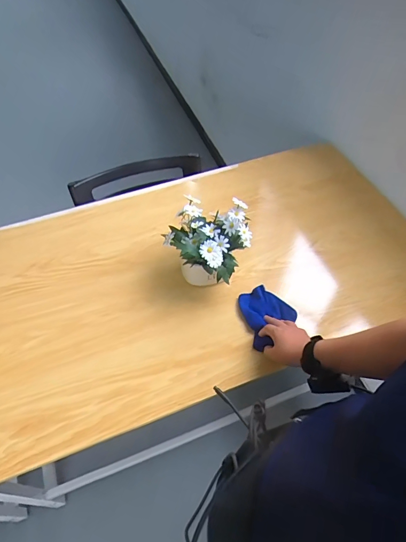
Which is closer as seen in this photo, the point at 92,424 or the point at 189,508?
the point at 92,424

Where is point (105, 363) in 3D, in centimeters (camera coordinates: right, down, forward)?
(-19.5, 18.4, 69.8)

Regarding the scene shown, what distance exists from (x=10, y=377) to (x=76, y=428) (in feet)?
0.569

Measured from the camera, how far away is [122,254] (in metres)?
0.866

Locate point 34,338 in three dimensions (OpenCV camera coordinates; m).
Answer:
(-0.348, 0.139, 0.724)

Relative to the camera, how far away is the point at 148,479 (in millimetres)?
1248

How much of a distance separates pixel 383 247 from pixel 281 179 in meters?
0.340

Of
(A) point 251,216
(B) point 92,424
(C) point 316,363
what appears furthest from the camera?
(A) point 251,216

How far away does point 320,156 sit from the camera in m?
1.053

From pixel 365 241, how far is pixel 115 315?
0.614m

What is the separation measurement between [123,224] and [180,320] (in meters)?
0.329

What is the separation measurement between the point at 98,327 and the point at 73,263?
19.4 centimetres

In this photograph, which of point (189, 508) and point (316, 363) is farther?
point (189, 508)

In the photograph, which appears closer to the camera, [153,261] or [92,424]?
[92,424]

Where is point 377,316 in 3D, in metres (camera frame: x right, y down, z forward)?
(0.370, 0.096, 0.747)

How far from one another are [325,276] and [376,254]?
13.6 centimetres

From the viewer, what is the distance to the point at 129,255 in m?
0.863

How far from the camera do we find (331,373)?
560 millimetres

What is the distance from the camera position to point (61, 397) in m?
0.656

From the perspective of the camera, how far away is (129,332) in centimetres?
73.8

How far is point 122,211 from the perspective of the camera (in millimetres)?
950

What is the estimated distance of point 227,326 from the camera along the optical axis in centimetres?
73.8

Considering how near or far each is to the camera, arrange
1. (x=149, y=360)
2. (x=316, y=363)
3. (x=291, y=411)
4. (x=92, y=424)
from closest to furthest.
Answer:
1. (x=316, y=363)
2. (x=92, y=424)
3. (x=149, y=360)
4. (x=291, y=411)
